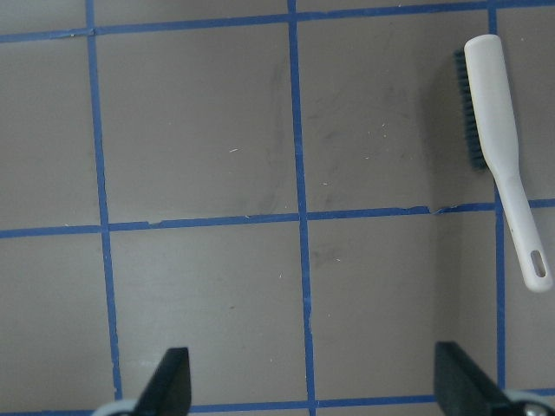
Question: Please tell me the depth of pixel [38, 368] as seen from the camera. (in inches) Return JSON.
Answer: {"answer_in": 20.1}

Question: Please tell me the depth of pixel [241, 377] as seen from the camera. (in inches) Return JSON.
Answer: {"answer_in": 19.9}

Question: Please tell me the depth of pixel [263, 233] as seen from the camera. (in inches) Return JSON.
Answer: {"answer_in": 19.4}

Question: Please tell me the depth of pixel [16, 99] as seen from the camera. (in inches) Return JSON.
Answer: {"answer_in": 19.2}

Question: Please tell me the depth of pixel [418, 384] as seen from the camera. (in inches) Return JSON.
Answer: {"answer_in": 19.7}

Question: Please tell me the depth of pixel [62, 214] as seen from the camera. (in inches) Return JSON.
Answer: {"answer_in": 19.5}

